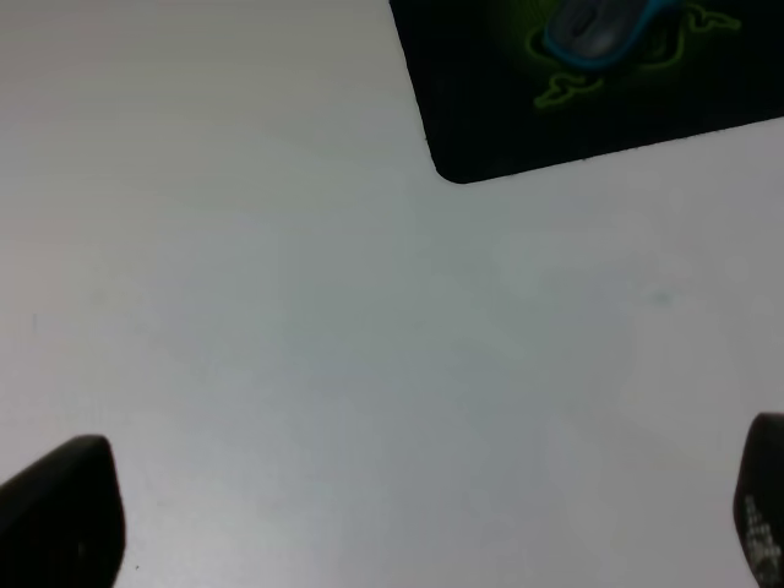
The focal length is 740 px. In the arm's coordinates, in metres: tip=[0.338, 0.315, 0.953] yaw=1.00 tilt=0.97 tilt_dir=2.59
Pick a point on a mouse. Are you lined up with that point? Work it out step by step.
Mouse: at (589, 33)
Where the gripper would land, going straight down: below the image
Offset right in the image ≈ 0.116 m
Offset up in the image ≈ 0.356 m
Image right, in the arm's axes = (cos(yaw), sin(yaw)) = (cos(1.00), sin(1.00)) = (0.540, 0.841)
Image up, in the arm's axes = (-sin(yaw), cos(yaw)) = (-0.841, 0.540)
Move = offset right × image right + offset up × image up = 0.116 × (0.540, 0.841) + 0.356 × (-0.841, 0.540) = (-0.237, 0.290) m
New position = tip + move = (0.338, 0.315) + (-0.237, 0.290) = (0.101, 0.605) m
Distance to move = √((-0.237)² + 0.290²) = 0.375 m
Lined up (within 0.02 m)? 0.375 ≥ 0.02, so no
